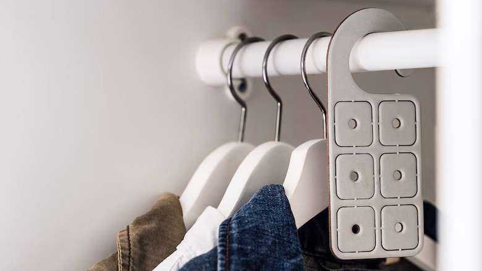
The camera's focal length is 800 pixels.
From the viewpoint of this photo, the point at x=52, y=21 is 66.2 centimetres away.
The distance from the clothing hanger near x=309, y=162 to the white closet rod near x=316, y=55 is 8.4 centimetres.
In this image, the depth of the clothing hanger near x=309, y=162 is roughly 62.8 centimetres.
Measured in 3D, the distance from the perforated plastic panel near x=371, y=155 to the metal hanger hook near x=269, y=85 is 11.3 centimetres.
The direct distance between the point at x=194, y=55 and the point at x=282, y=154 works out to 14.6 centimetres.
